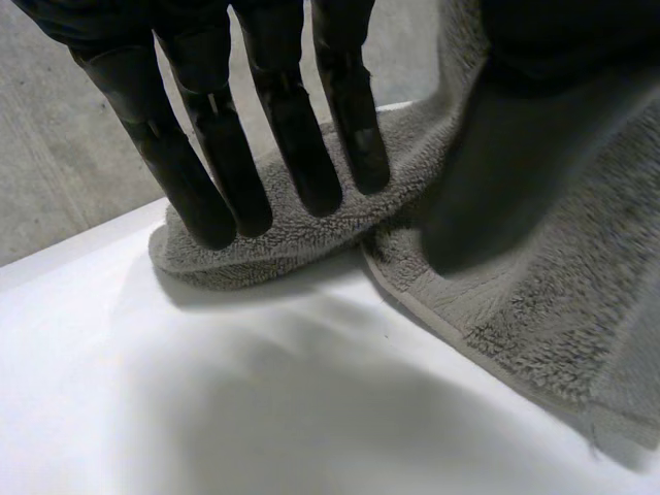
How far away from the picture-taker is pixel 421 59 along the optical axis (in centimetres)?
102.0

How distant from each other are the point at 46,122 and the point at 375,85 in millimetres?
654

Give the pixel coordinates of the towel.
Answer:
(495, 309)

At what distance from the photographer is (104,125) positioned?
58.1cm

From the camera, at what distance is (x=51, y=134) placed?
21.29 inches

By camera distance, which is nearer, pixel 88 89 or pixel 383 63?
pixel 88 89

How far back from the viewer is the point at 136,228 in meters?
0.528

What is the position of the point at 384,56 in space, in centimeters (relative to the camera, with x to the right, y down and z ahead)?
(12.2, -44.9, 92.8)

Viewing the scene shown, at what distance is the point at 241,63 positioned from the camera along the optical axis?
2.313ft

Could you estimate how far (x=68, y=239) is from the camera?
0.555 metres

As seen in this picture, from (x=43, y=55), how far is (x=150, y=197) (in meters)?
0.223

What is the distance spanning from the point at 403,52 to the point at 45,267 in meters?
0.872

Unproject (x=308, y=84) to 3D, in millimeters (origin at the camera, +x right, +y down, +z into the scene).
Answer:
(-44, -332, 803)

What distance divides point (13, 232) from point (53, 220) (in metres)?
0.047

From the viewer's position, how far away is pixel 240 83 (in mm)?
709

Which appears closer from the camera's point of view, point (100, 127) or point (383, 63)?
point (100, 127)

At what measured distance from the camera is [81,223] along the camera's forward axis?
579 mm
